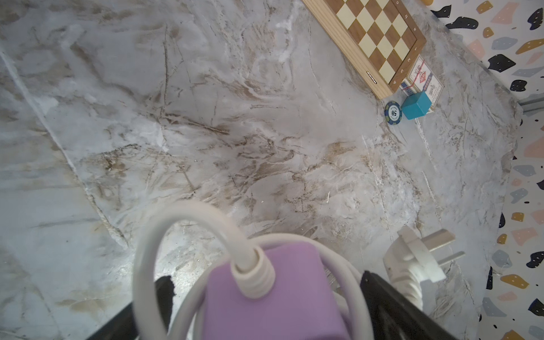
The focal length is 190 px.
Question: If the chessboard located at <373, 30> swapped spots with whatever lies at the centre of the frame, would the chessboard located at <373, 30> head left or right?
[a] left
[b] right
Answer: a

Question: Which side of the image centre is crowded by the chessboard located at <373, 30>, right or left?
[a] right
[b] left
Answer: a

